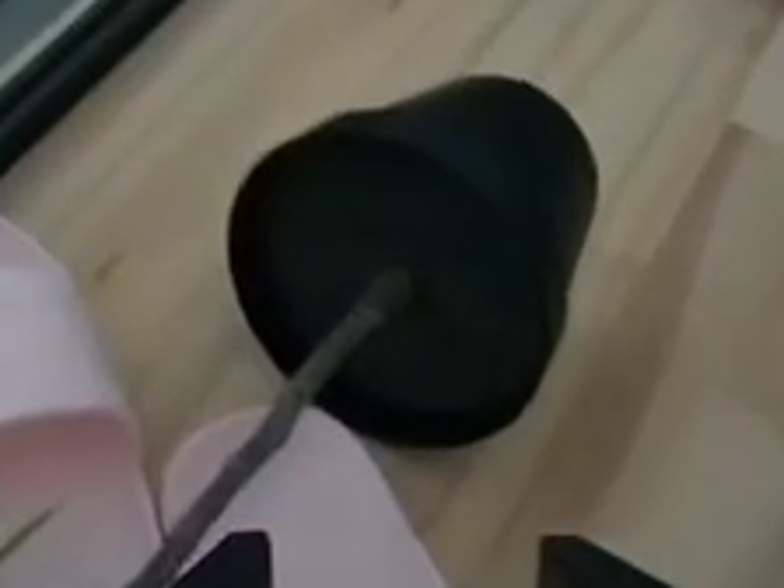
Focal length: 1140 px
<question>How wide should I open the fingers to get around the black pot near (432, 183), in centimeters? Answer in a sentence.</question>
<answer>In reality, the black pot near (432, 183) is 12.4 cm wide.</answer>
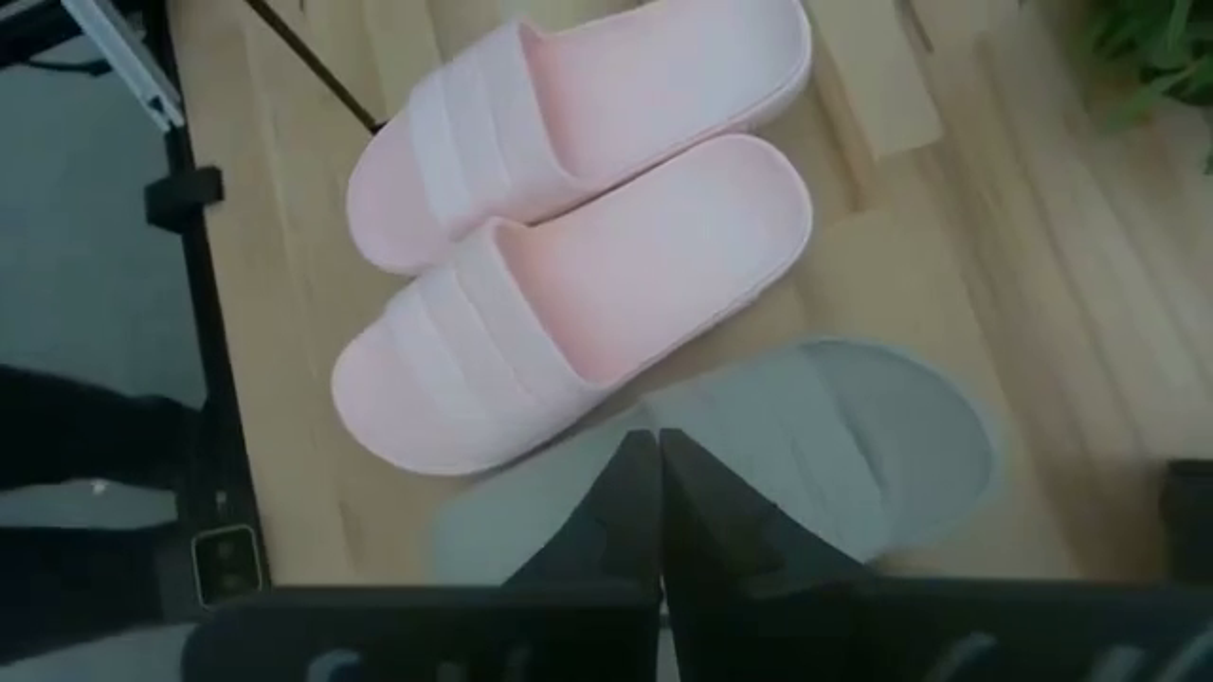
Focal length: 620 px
<question>How wide should I open the fingers to get around the pink slide near (561, 302), in centimeters? Answer in a sentence.</question>
<answer>In reality, the pink slide near (561, 302) is 9.2 cm wide.</answer>
